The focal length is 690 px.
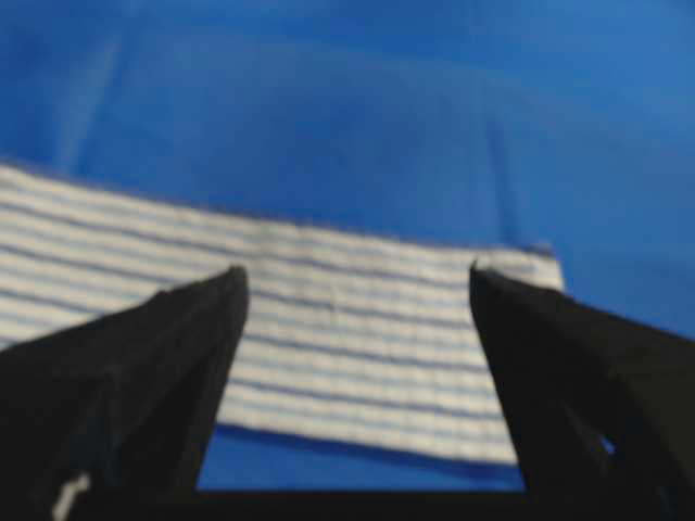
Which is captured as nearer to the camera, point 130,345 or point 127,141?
point 130,345

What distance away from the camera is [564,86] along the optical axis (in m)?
0.543

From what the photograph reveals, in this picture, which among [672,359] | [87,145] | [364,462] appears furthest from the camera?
[87,145]

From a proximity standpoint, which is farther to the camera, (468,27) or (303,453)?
(468,27)

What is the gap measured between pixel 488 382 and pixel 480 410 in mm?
19

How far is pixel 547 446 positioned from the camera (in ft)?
0.409

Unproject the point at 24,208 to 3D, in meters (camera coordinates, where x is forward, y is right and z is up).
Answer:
(0.419, -0.189, 0.029)

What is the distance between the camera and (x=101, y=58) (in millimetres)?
508

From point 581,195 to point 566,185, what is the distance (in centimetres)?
1.3

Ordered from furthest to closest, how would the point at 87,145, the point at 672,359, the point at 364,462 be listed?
the point at 87,145, the point at 364,462, the point at 672,359

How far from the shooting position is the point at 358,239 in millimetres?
430

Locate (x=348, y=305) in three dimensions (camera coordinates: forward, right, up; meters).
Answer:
(0.401, 0.008, -0.029)

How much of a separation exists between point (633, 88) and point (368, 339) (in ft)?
1.076

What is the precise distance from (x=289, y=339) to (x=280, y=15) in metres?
0.299

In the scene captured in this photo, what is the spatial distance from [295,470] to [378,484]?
41 millimetres

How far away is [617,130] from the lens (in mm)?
518

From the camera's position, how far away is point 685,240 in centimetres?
45.8

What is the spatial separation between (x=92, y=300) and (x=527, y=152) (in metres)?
0.310

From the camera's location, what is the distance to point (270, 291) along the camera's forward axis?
40.1cm

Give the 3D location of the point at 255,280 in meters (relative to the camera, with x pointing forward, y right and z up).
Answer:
(0.405, -0.046, -0.014)

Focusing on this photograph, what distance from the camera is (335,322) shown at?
0.393 meters

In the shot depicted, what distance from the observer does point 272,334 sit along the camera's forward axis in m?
0.385
